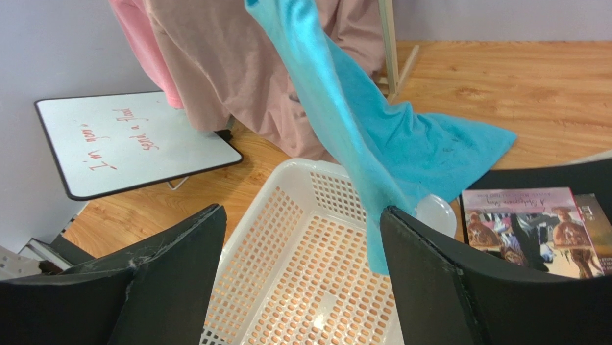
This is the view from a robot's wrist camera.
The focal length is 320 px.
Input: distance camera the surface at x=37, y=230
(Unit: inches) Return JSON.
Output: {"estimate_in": 29.6}
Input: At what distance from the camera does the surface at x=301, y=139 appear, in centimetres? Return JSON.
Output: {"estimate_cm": 53.2}
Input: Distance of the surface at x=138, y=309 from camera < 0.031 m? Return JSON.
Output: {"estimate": false}
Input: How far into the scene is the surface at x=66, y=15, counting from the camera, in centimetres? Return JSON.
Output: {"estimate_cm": 70.2}
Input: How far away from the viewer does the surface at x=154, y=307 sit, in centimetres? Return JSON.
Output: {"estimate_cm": 8.1}
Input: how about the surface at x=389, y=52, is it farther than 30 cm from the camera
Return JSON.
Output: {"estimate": true}
